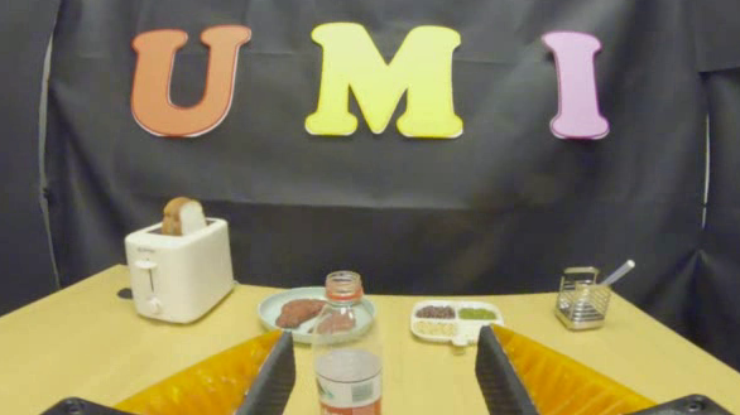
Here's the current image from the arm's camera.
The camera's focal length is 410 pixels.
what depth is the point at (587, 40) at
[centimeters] 82.3 cm
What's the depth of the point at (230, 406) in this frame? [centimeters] 9.7 cm
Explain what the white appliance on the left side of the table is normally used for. It is normally used for toasting slices of bread.
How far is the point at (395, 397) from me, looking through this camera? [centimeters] 46.6 cm
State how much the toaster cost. Can't tell from the photo.
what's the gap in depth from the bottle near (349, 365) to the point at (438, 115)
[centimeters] 56.0 cm
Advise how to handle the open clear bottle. Keep it upright and grip gently.
